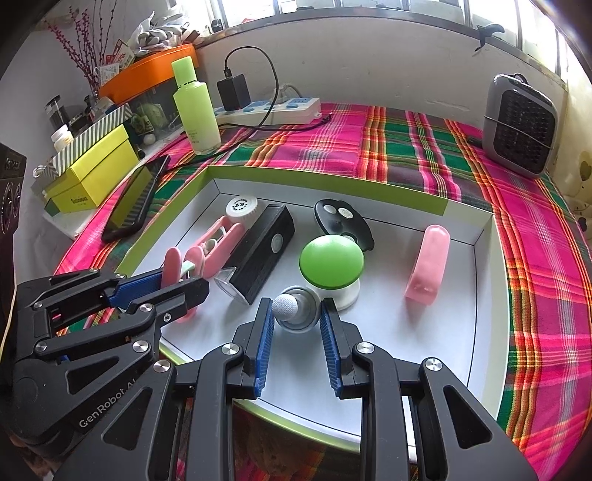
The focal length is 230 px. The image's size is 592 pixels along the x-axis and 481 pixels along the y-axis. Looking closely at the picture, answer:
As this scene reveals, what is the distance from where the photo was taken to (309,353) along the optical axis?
0.12 meters

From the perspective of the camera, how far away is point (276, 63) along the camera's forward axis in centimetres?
39.9

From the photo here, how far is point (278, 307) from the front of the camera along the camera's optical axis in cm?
10.2

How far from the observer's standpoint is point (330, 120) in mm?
312

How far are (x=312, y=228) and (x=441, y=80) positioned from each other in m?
0.46

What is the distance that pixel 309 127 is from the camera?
296 millimetres

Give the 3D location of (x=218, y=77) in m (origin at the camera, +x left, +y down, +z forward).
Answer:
(0.201, -0.455, 0.454)

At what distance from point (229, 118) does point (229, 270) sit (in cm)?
33.4

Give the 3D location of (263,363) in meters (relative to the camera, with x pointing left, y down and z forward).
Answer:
(0.012, 0.045, 0.080)

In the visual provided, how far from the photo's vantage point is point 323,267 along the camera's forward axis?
0.11 metres

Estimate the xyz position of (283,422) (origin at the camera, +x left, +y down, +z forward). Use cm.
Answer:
(0.4, 6.5, 6.7)

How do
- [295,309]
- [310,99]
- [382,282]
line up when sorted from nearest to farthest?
[295,309] < [382,282] < [310,99]

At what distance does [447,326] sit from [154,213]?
29.3cm

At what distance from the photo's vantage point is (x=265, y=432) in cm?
8.7

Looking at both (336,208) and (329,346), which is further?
(336,208)

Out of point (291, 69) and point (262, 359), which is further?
point (291, 69)

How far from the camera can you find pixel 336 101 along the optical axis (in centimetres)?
43.1

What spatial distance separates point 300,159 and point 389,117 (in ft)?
0.67

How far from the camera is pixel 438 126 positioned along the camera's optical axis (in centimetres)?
27.8

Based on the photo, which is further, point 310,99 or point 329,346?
point 310,99

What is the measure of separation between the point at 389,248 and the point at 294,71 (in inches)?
18.95

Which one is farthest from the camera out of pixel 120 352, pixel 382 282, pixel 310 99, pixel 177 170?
pixel 310 99

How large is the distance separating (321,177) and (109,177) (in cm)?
40.4
